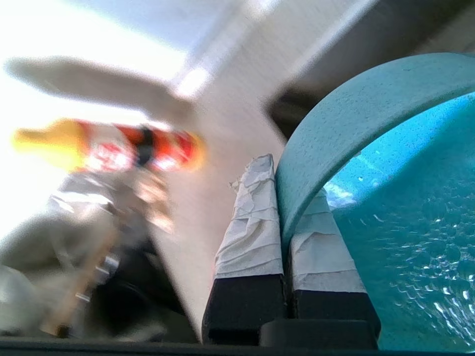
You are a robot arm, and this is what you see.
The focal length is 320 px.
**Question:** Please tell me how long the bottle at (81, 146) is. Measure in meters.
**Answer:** 0.230 m

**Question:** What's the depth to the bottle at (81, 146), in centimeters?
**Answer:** 31.5 cm

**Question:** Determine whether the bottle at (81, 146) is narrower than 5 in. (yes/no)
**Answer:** yes

